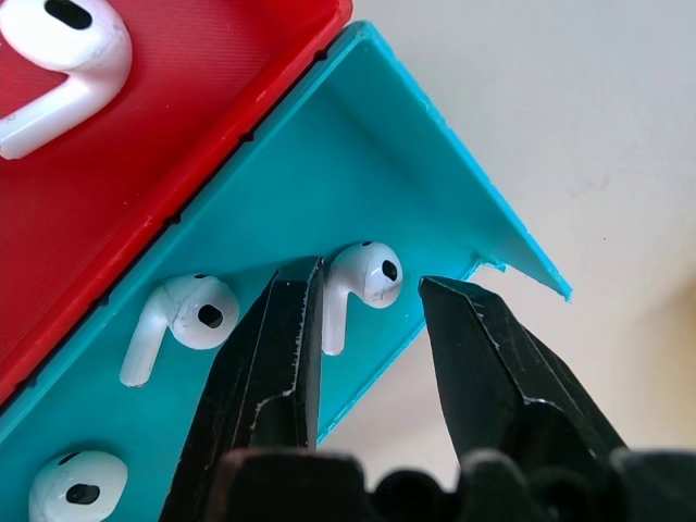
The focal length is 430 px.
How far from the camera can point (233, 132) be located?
0.246 ft

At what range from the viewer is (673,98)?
0.429 feet

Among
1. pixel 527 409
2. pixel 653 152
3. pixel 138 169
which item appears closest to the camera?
pixel 527 409

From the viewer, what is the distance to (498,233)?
97mm

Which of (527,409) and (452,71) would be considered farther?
(452,71)

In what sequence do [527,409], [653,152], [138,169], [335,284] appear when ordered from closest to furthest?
[527,409] → [138,169] → [335,284] → [653,152]

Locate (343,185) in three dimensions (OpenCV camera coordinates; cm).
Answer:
(0.0, -1.8, 10.3)

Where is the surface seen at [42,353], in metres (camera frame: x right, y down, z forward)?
(-0.052, 0.016, 0.074)

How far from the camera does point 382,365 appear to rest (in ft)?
0.394

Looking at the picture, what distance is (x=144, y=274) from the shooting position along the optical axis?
0.259ft

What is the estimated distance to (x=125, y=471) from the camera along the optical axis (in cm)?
10.7

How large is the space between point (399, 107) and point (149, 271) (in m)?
0.056

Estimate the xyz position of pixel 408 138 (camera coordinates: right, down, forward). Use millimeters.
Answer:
(14, -26, 91)

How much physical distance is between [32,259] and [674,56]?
173 mm

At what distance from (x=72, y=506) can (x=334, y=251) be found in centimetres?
8.5

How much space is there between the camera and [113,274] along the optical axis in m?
0.077

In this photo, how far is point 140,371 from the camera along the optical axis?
92 millimetres

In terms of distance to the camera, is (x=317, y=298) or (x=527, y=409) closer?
(x=527, y=409)

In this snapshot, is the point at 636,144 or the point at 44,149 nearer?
the point at 44,149

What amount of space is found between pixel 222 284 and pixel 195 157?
27 millimetres

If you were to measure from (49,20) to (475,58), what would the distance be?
0.088m

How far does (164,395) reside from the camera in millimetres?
104

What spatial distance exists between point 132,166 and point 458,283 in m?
0.075
